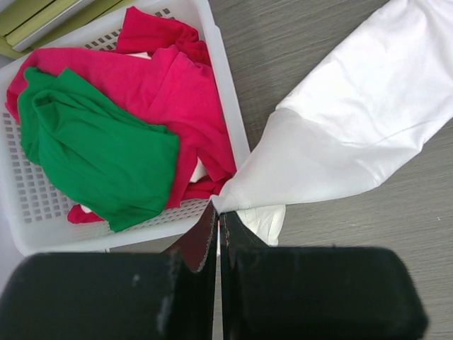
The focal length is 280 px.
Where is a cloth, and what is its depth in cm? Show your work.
Location: (109, 159)
Edges: (18, 106), (168, 196)
Size in the image = √((168 − 18)² + (196 − 106)²) = 175 px
Real size ≈ 22.4 cm
Distance = focal length × real size / size in the image = 280 × 22.4 / 175 = 35.8 cm
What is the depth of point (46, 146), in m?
0.350
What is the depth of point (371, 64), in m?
0.324
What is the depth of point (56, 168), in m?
0.369
